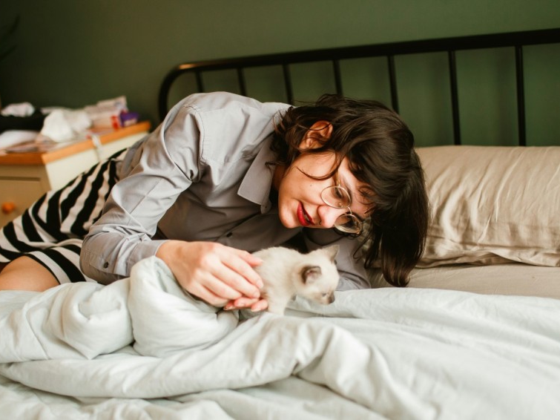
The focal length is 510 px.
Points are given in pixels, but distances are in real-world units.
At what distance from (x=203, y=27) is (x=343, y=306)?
153 cm

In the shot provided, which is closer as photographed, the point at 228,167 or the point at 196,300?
the point at 196,300

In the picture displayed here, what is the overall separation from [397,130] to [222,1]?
1.25m

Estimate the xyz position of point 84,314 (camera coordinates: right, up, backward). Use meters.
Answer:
(-0.34, -0.18, -0.89)

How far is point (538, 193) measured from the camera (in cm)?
122

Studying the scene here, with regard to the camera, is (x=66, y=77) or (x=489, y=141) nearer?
(x=489, y=141)

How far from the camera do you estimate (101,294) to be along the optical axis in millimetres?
892

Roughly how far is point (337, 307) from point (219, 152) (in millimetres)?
448

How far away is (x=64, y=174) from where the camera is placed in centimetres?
209

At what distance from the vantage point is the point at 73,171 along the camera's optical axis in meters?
2.12

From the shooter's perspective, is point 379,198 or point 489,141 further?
point 489,141

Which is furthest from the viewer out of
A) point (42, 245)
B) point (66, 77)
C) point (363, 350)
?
point (66, 77)

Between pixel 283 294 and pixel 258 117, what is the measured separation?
468 millimetres

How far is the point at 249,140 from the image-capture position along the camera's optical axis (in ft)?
4.01

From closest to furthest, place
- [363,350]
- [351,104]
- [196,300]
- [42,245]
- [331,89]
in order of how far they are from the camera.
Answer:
[363,350]
[196,300]
[351,104]
[42,245]
[331,89]

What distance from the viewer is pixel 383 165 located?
106 cm

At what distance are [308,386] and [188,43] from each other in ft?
5.82

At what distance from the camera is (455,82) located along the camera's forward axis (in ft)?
5.25

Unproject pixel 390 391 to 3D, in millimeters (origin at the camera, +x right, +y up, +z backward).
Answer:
(156, -255, -720)

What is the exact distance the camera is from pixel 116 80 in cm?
246

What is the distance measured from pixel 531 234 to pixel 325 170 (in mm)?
527

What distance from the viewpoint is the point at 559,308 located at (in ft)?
2.99

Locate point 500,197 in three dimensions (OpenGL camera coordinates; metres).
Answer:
(0.54, 0.03, -1.25)
